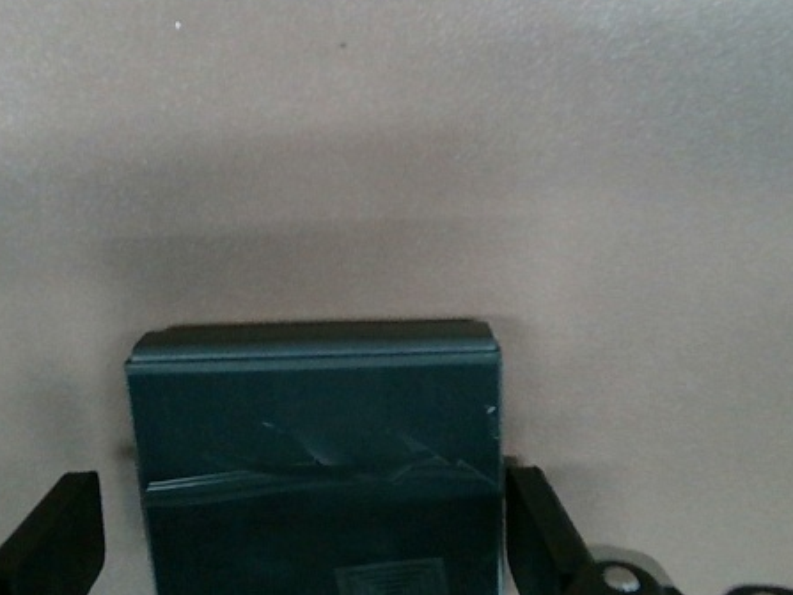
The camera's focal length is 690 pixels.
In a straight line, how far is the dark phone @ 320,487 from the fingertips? 0.036 m
